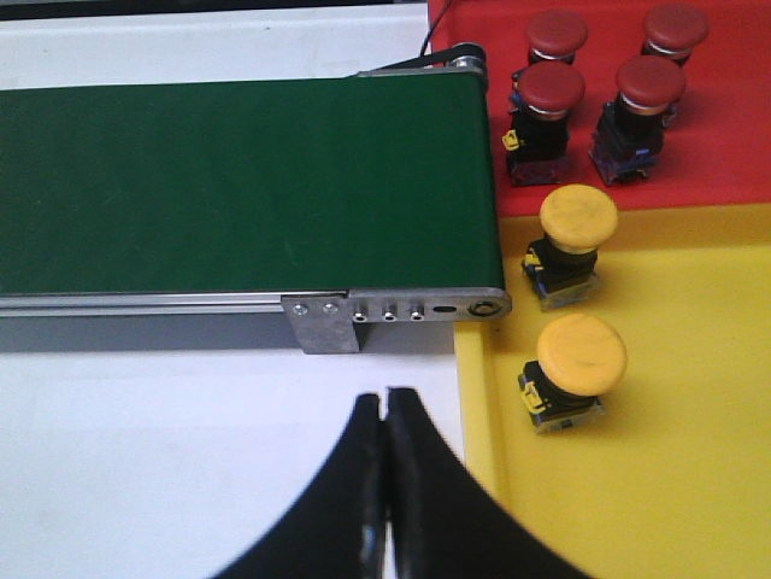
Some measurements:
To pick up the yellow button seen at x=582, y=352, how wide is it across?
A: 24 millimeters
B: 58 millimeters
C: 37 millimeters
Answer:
C
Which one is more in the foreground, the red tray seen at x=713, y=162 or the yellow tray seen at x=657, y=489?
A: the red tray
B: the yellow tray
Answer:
B
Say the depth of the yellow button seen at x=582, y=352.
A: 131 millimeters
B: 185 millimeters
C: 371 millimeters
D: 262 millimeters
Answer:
D
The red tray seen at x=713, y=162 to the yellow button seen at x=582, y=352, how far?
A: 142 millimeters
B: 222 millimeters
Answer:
B
